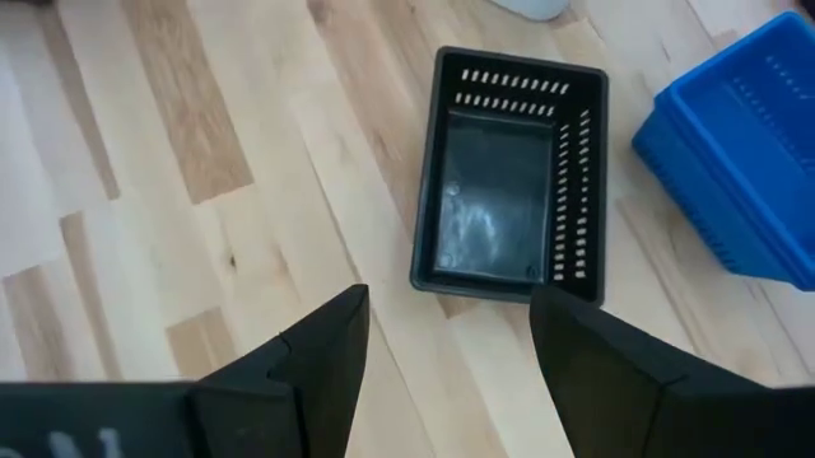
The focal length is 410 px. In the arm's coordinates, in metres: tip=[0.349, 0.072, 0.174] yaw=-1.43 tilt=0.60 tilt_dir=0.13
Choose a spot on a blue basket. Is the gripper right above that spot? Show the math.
Blue basket: pixel (740, 196)
Going straight down, the gripper lands at: (423, 321)
Offset right in the image ≈ 0.196 m
Offset up in the image ≈ 0.074 m
Image right, in the arm's axes = (cos(yaw), sin(yaw)) = (cos(-1.43), sin(-1.43)) = (0.140, -0.990)
Image up, in the arm's axes = (-sin(yaw), cos(yaw)) = (0.990, 0.140)
Move = offset right * image right + offset up * image up = 0.196 * (0.140, -0.990) + 0.074 * (0.990, 0.140) = (0.101, -0.184) m
New position = tip + move = (0.349, 0.072) + (0.101, -0.184) = (0.450, -0.112) m
Distance to move = sqrt(0.101^2 + (-0.184)^2) = 0.210 m
Lined up (within 0.02 m)? 0.210 >= 0.02, so no
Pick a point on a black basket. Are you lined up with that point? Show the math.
Black basket: pixel (511, 220)
Going straight down, the gripper lands at: (423, 321)
Offset right in the image ≈ 0.066 m
Offset up in the image ≈ 0.072 m
Image right, in the arm's axes = (cos(yaw), sin(yaw)) = (cos(-1.43), sin(-1.43)) = (0.140, -0.990)
Image up, in the arm's axes = (-sin(yaw), cos(yaw)) = (0.990, 0.140)
Move = offset right * image right + offset up * image up = 0.066 * (0.140, -0.990) + 0.072 * (0.990, 0.140) = (0.081, -0.055) m
New position = tip + move = (0.349, 0.072) + (0.081, -0.055) = (0.430, 0.017) m
Distance to move = sqrt(0.081^2 + (-0.055)^2) = 0.098 m
Lined up (within 0.02 m)? 0.098 >= 0.02, so no
